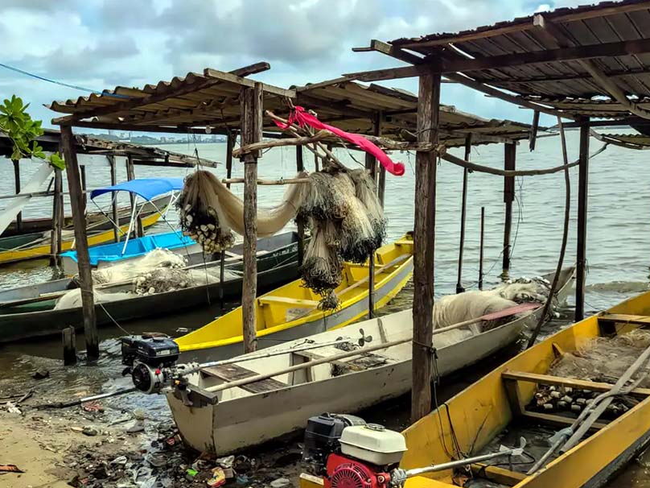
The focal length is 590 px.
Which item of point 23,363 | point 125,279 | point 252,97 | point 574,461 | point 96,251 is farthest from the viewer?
point 96,251

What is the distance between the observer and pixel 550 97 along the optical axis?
6224mm

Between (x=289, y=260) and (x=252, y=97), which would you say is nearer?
(x=252, y=97)

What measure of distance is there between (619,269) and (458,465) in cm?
1414

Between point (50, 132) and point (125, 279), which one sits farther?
point (50, 132)

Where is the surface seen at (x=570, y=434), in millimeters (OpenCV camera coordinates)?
(1989, 1540, 4753)

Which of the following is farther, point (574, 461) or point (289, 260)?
point (289, 260)

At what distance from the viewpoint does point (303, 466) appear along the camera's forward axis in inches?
209

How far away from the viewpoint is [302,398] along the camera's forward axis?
18.3 feet

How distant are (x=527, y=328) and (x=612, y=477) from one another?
4.94m

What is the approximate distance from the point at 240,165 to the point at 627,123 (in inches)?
1083

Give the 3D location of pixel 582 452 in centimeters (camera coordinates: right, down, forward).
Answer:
(182, 148, 416)

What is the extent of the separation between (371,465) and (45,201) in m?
41.9

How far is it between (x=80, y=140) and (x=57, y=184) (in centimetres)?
158

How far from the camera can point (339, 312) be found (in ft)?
29.1

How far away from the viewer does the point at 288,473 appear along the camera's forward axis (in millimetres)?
5182

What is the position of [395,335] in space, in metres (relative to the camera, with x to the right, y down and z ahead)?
(0.95, 1.24, 7.95)

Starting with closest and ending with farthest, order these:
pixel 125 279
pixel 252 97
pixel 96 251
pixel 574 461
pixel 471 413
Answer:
pixel 574 461 < pixel 471 413 < pixel 252 97 < pixel 125 279 < pixel 96 251

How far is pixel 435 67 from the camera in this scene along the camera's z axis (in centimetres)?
472

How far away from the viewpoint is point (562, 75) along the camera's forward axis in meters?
5.15

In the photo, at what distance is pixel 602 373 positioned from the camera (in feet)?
20.7

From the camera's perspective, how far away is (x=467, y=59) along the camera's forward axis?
15.4 ft

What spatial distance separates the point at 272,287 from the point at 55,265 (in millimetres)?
6909
